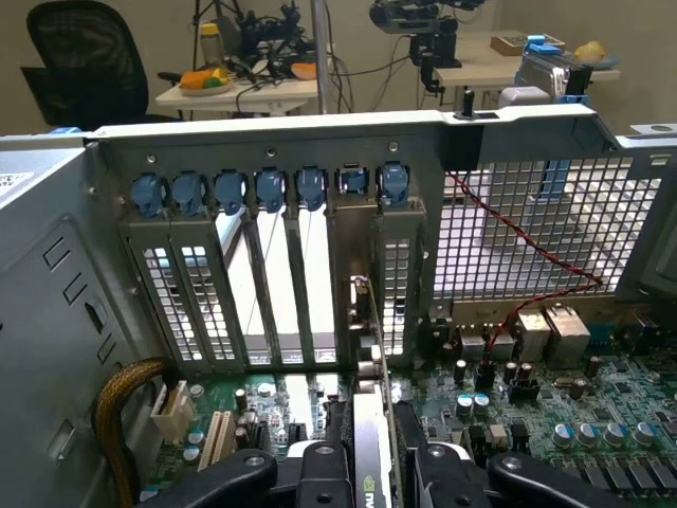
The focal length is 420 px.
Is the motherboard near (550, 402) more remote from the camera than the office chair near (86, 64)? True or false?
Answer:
false
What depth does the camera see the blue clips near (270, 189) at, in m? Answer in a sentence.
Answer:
The range from the camera to the blue clips near (270, 189) is 0.199 meters.
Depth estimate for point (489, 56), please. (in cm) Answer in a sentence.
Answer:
Point (489, 56) appears at a camera distance of 183.9 centimeters.
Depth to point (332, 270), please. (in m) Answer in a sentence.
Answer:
Measured from the camera, point (332, 270) is 0.216 meters away.
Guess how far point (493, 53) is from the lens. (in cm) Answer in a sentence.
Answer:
Measured from the camera, point (493, 53) is 190.8 centimeters away.
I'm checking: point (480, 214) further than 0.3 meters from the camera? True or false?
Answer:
false
